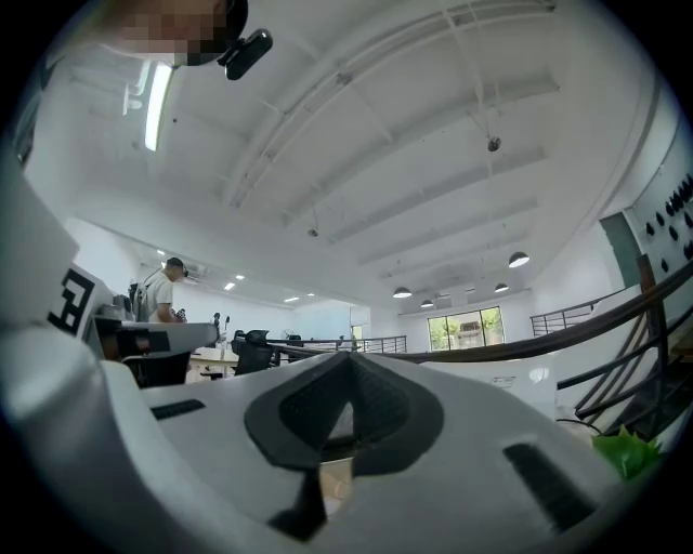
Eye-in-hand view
The surface at 306,145 and the surface at 423,205 differ in depth, and the closer of them is the surface at 306,145.
The surface at 295,167 is at a depth of two hundred forty-six centimetres.
From where the picture was taken, the surface at 240,152 is about one hundred ninety-six centimetres away.
The picture puts the surface at 266,360 at a depth of one hundred forty-three centimetres.
